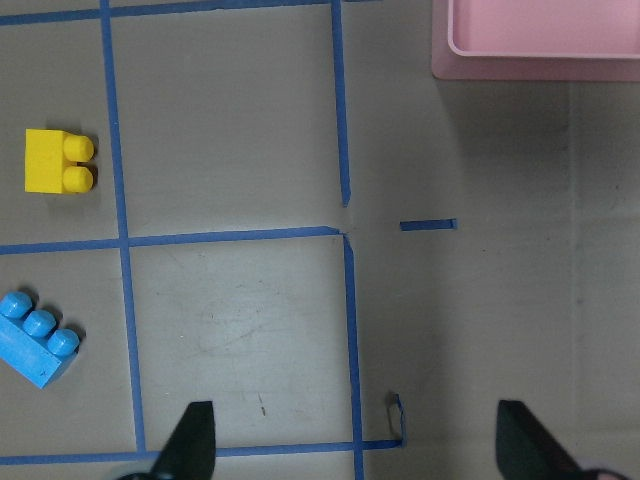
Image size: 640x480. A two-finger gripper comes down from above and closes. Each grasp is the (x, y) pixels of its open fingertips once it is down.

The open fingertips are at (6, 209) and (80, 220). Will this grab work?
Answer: No

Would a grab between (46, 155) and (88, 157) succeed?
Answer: No

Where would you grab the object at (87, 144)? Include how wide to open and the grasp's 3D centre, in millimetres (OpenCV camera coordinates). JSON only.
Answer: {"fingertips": [[58, 202], [68, 125]], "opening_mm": 81, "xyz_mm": [-271, -82, 484]}

